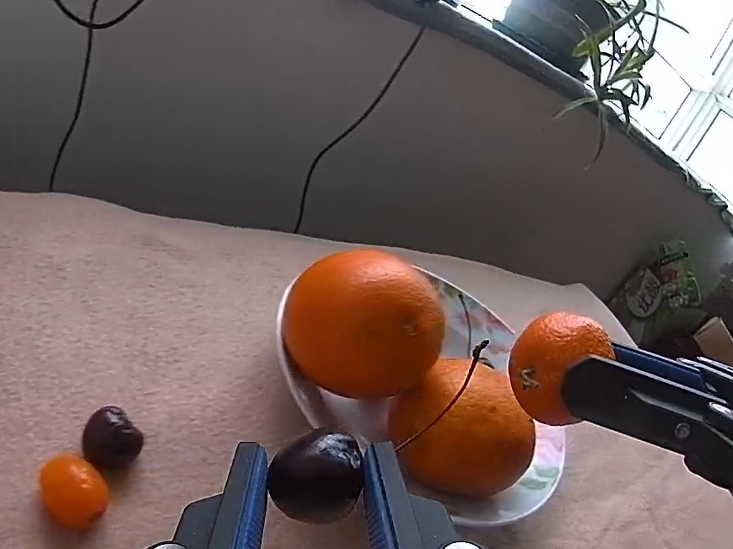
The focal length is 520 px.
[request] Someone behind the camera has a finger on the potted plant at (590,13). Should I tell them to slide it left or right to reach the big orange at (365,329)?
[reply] left
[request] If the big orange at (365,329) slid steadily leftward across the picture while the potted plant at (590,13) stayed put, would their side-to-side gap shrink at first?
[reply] no
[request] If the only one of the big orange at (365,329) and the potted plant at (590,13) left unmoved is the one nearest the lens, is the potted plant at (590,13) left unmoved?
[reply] no
